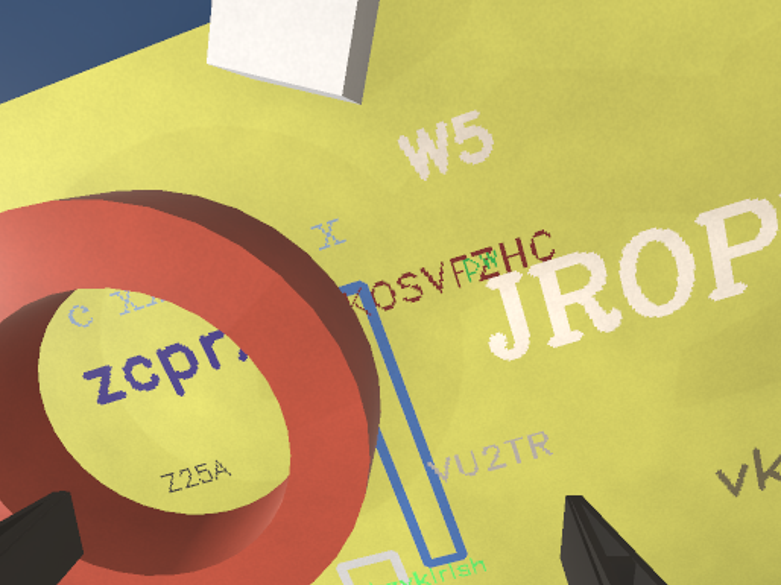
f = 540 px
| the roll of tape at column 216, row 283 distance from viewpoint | 11.4 centimeters |
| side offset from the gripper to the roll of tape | Left 2.1 centimeters |
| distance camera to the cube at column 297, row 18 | 9.8 centimeters |
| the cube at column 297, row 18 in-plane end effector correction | Left 0.0 centimeters / up 10.0 centimeters |
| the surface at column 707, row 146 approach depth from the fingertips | 3.5 centimeters |
